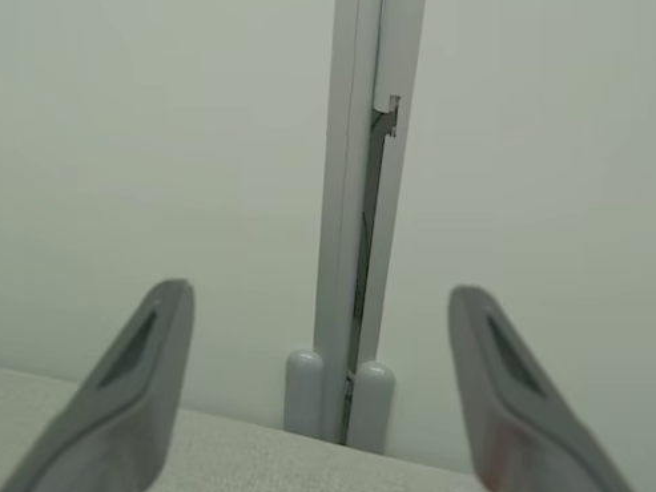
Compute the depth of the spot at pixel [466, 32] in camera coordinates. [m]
0.491
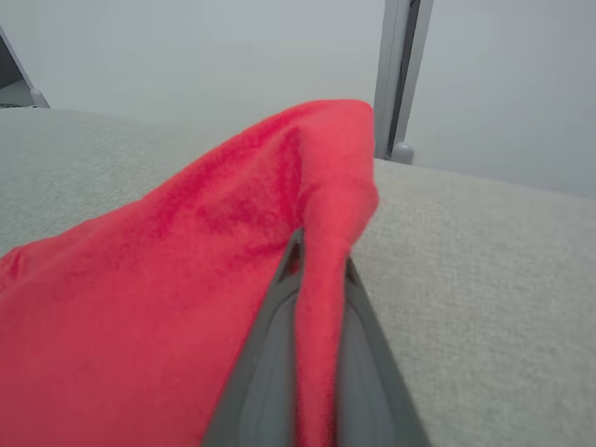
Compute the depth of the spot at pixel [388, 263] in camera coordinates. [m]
0.183
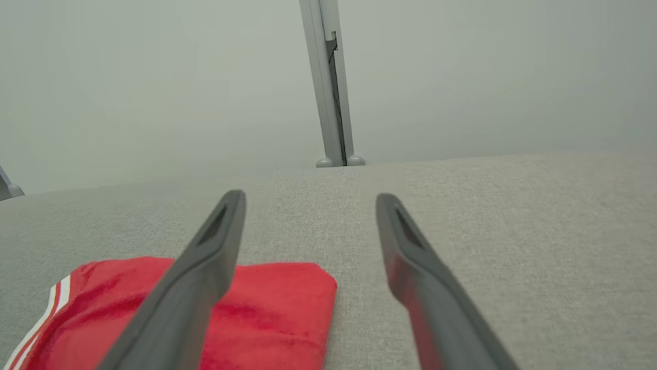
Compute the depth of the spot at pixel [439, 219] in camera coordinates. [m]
0.303
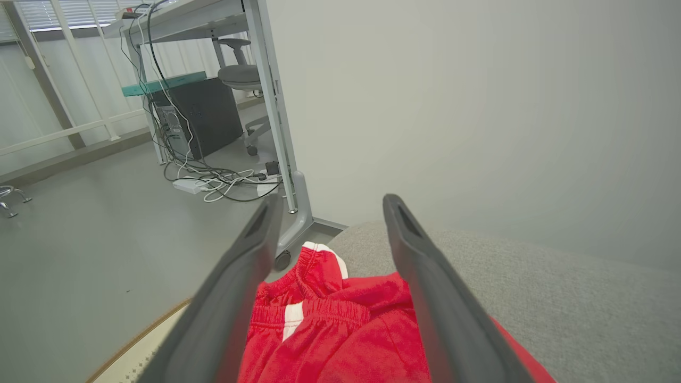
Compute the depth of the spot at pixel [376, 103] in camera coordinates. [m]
0.578
